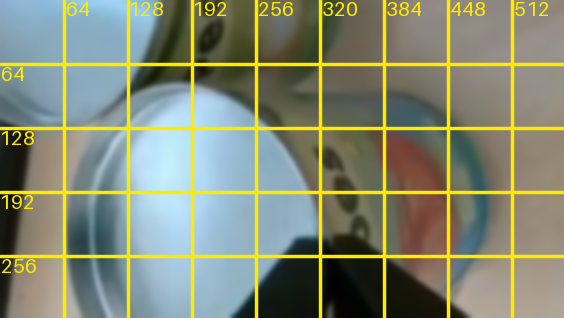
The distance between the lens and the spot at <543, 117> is 19.2 centimetres.
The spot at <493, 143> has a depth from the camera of 19.9 centimetres.
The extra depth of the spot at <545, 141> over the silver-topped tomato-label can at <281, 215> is 7.0 centimetres.
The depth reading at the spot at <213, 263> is 13.1 centimetres.
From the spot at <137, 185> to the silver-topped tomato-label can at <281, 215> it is 3.4 centimetres.
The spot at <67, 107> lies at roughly 14.9 centimetres from the camera.
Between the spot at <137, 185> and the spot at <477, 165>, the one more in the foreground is the spot at <137, 185>.
